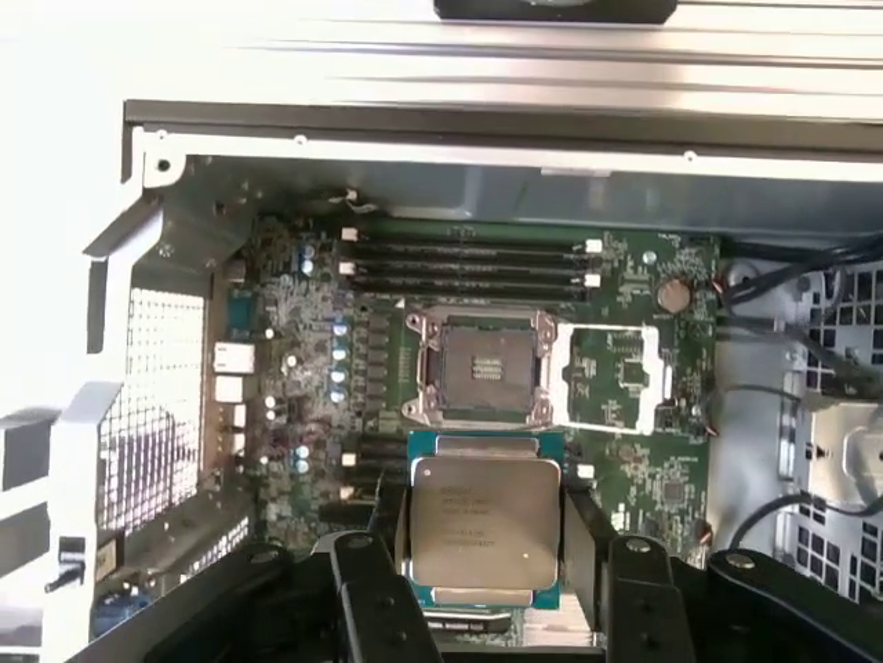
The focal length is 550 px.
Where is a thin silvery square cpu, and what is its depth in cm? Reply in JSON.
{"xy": [483, 522], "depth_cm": 15.7}
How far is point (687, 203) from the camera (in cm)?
28.5
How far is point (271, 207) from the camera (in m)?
0.33
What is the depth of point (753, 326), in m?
0.36
